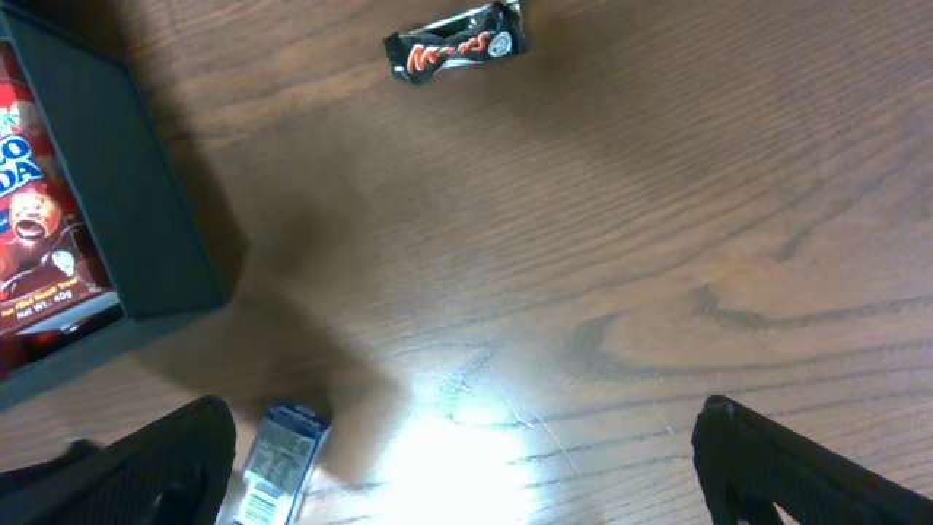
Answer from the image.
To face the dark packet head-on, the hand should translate 7 mm right and 75 mm up.
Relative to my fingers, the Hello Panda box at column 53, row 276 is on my left.
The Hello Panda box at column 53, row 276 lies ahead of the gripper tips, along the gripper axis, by 137 mm.
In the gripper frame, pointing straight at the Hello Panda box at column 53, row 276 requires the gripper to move down.
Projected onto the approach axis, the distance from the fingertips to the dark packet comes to 225 mm.
